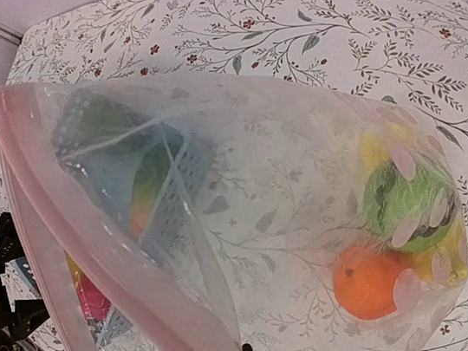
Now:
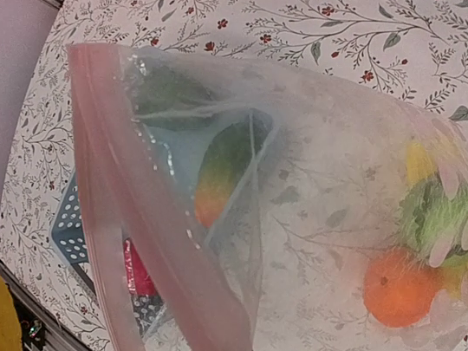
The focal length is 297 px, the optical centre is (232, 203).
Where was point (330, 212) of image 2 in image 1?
[256, 217]
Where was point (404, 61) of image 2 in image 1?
[323, 61]
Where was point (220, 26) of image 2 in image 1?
[153, 52]
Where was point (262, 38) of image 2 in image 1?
[188, 59]
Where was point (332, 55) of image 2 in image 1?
[252, 66]
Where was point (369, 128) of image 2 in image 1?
[289, 131]
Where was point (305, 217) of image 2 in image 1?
[233, 225]
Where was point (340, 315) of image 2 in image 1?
[280, 318]
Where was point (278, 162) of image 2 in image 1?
[203, 174]
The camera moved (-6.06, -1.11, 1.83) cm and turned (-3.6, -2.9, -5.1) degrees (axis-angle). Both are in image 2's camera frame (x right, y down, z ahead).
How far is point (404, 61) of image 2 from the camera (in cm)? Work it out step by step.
Match in image 1: (323, 61)
Lens distortion: too large to triangulate
Depth by eye: about 27.4 cm
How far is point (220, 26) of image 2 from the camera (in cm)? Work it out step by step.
Match in image 1: (153, 52)
Lens distortion: too large to triangulate
Depth by eye: about 36.4 cm
